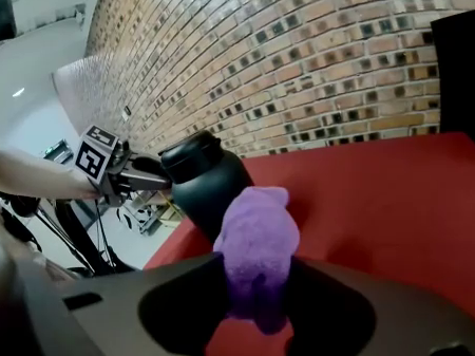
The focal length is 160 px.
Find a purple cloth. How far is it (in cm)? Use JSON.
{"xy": [257, 242], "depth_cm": 8.5}
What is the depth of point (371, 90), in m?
0.497
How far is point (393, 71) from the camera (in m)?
0.415
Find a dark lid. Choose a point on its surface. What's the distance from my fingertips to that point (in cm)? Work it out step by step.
Where the fingertips would meet: pixel (249, 246), depth: about 10.7 cm
Dark lid: pixel (195, 153), depth: about 21.1 cm
Ahead = object depth - fingertip depth = 21.1 - 10.7 = 10.4 cm
Right of the fingertips: about -8.1 cm
Down from the fingertips: about -7.9 cm
Total distance = sqrt(ahead^2 + right^2 + down^2) = sqrt(10.4^2 + (-8.1)^2 + (-7.9)^2) = 15.4 cm
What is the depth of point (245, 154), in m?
1.003
